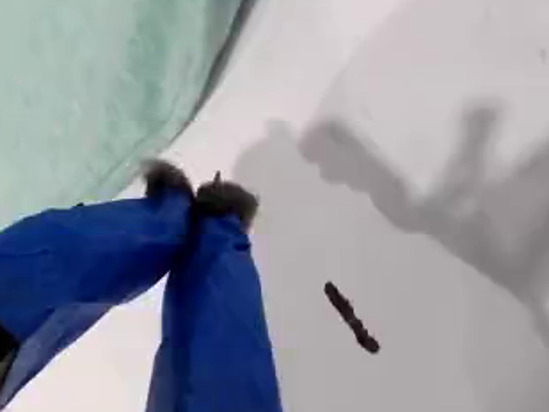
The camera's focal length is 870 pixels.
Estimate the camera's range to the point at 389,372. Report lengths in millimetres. 191 millimetres
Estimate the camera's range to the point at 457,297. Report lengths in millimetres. 182 millimetres
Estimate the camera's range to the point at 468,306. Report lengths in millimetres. 180 millimetres
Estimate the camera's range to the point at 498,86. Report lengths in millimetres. 176 millimetres
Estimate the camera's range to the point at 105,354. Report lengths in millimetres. 245 millimetres
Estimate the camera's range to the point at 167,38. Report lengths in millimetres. 222 millimetres
